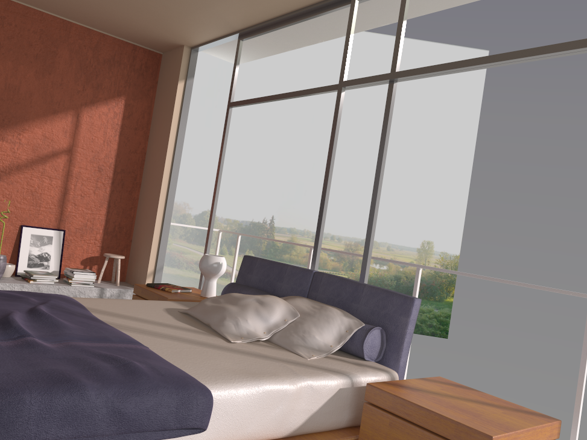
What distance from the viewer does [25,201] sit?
585cm

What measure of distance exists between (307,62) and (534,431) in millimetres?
22529

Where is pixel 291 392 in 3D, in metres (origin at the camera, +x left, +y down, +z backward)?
(0.01, 0.73, -2.26)

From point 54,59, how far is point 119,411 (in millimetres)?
5233

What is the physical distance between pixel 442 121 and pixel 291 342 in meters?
21.9

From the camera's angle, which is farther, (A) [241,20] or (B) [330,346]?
(A) [241,20]

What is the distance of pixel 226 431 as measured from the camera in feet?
6.80

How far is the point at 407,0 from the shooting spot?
12.6 ft

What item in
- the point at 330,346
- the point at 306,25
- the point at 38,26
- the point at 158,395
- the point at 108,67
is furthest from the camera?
the point at 108,67

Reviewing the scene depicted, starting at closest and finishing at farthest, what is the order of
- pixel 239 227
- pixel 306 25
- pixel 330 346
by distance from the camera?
pixel 330 346, pixel 306 25, pixel 239 227

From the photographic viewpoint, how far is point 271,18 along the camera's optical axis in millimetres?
5046

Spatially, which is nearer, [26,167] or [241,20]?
[241,20]

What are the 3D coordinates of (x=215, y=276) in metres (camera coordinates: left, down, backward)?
(0.62, 0.45, -4.29)

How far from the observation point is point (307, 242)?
23112 mm

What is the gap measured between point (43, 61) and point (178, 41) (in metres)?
1.48

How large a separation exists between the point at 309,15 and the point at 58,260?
12.5 feet

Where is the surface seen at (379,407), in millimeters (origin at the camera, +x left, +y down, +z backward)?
(-380, 833, -2374)

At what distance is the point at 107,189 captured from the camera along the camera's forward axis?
6399 mm

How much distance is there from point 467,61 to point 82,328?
2.68m

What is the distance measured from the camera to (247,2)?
188 inches

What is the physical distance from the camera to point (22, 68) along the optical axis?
573 centimetres

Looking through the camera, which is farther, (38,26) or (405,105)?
(405,105)

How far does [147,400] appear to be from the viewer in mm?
1824
